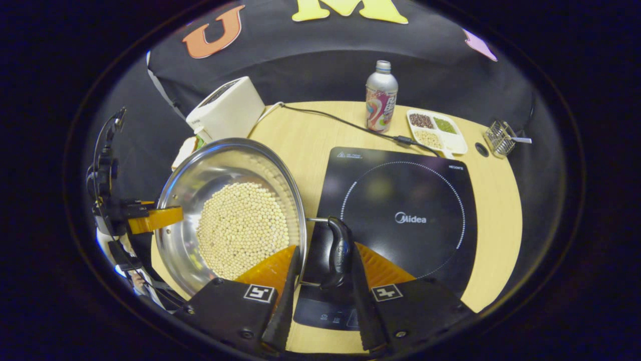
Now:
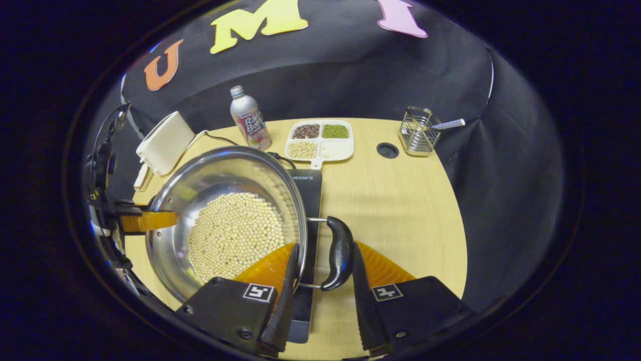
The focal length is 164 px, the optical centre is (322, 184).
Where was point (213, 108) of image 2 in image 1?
[287, 80]
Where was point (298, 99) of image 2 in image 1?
hidden
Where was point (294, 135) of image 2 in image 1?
[413, 122]
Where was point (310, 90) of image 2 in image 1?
[408, 80]
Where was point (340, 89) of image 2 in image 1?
[433, 85]
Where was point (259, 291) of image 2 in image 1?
on the gripper
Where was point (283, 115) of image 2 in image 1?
hidden
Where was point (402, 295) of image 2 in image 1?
on the gripper
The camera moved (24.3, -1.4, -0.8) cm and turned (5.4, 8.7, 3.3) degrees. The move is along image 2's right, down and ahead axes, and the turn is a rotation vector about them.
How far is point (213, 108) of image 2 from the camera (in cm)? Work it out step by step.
In image 1: (287, 80)
Lens distortion: too large to triangulate
Estimated depth ≈ 48.8 cm
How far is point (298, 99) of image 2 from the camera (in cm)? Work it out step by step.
In image 1: hidden, so can't triangulate
Estimated depth ≈ 49.0 cm
